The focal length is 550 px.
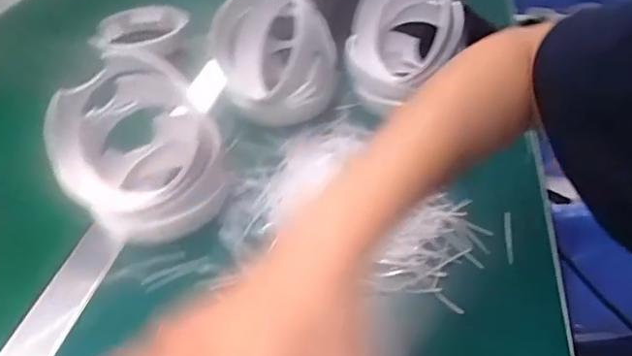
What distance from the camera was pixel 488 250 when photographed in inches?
16.68

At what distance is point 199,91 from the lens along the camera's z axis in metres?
0.583

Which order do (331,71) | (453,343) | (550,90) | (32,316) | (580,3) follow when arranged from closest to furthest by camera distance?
(550,90), (453,343), (32,316), (331,71), (580,3)

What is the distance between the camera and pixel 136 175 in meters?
0.537

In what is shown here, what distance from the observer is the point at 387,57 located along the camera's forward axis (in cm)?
65.1

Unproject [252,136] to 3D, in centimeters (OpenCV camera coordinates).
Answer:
(-6.5, -4.3, 57.2)

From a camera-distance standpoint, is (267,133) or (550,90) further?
(267,133)

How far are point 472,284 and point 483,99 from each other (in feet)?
0.508

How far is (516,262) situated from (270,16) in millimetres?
374

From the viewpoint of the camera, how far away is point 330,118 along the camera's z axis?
1.898ft

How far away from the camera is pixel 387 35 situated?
63.9 cm

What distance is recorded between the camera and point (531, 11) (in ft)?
4.162

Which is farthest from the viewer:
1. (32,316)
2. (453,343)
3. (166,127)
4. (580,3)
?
(580,3)

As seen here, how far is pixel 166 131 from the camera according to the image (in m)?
0.525

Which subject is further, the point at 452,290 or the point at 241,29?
the point at 241,29

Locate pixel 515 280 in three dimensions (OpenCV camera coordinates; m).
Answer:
(0.147, 0.076, 0.393)

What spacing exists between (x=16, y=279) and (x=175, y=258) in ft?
1.725

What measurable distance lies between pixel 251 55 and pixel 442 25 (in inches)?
9.08

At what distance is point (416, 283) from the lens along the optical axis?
1.338ft

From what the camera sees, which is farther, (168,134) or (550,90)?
(168,134)

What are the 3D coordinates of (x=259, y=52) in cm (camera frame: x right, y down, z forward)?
(-6.7, -15.0, 66.7)

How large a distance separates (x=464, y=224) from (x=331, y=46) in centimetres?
27.2

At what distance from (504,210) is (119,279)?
0.315 metres
